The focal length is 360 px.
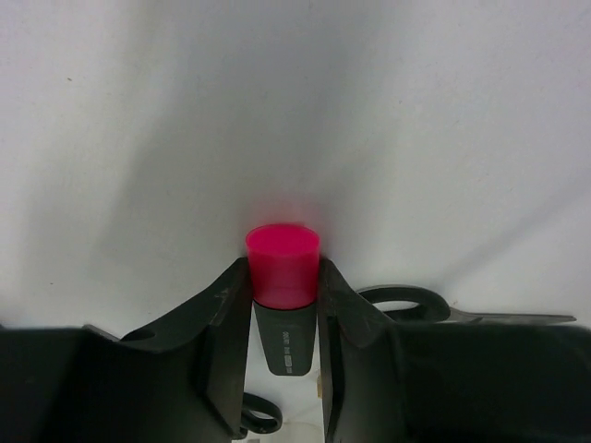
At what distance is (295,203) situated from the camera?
0.420 ft

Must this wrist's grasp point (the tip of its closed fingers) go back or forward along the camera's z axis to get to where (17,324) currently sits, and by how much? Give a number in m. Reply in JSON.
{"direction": "forward", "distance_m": 0.036}

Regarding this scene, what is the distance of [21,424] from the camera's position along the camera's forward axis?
0.029 metres

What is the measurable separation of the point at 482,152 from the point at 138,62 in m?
0.104

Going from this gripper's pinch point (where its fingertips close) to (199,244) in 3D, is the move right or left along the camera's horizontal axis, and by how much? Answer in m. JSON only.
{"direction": "left", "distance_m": 0.033}

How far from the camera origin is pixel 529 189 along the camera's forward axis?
0.403 ft

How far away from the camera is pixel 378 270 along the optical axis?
154 mm

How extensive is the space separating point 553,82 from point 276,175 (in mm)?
83

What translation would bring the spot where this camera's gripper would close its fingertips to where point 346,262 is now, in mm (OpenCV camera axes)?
(26, -1, 0)

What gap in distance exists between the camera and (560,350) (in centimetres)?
3.3

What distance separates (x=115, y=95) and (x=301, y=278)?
0.081 meters

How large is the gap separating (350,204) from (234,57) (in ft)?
0.201

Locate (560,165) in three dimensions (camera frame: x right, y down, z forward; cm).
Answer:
(8.5, -2.0, 11.6)

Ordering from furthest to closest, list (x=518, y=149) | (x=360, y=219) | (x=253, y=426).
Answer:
(x=253, y=426), (x=360, y=219), (x=518, y=149)

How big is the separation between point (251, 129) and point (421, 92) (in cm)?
5.0

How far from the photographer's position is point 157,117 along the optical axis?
0.106 meters

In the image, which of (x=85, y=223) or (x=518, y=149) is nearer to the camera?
(x=518, y=149)

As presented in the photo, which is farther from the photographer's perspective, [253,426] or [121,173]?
[253,426]

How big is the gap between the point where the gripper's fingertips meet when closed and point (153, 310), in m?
0.074

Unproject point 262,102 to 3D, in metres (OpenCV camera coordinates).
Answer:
(-0.010, -0.035, 0.102)

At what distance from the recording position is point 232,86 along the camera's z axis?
0.326 ft

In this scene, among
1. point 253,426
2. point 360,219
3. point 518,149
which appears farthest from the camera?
point 253,426

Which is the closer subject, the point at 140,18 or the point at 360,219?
the point at 140,18

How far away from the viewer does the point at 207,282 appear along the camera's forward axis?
0.160m

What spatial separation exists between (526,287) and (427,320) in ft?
0.152

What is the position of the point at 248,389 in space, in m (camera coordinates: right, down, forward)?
(-0.033, 0.109, 0.239)

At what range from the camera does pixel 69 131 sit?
10.9cm
